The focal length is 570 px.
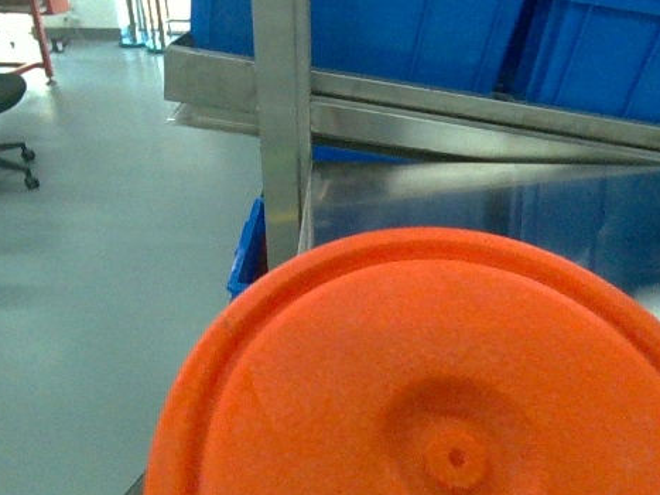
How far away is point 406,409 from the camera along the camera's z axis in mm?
77

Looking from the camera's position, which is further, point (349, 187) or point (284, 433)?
point (349, 187)

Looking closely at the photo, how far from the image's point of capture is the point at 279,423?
77mm

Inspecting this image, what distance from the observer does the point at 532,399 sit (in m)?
0.07

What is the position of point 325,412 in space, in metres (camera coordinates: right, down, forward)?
(-0.001, 0.022, 0.077)

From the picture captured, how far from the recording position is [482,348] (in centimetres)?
7.8

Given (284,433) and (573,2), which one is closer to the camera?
(284,433)

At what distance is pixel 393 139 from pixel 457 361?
0.69m

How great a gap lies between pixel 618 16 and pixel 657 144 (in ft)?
0.60

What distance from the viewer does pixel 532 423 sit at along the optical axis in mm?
74

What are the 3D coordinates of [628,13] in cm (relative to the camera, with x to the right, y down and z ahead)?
(38.4, -30.2, 72.7)

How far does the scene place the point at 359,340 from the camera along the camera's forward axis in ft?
0.26

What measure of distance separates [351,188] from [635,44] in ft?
1.43

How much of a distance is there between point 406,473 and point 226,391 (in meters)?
0.03

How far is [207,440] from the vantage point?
0.08m

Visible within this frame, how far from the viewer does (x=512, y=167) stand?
0.73m

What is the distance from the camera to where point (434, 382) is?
0.253 ft

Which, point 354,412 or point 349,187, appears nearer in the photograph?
point 354,412

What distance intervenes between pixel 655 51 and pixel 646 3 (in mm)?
69

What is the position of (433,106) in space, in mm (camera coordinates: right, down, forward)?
(138, -189, 765)

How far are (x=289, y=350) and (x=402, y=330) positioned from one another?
0.02 m
